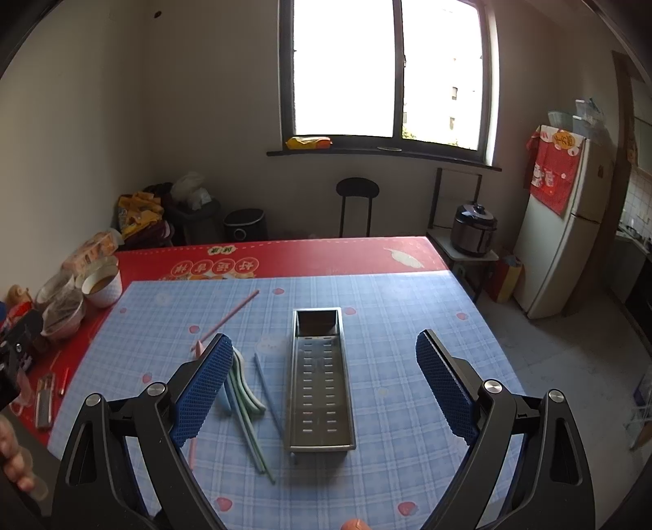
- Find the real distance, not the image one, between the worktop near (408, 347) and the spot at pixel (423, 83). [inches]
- roughly 63.0 inches
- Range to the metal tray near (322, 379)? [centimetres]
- Its depth is about 40.8 centimetres.
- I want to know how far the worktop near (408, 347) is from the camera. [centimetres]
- Its depth is about 46.0 centimetres.
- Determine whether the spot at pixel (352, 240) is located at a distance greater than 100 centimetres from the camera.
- no
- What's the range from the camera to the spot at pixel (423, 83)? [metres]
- Around 1.184 metres.
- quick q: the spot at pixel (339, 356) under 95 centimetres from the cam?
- yes
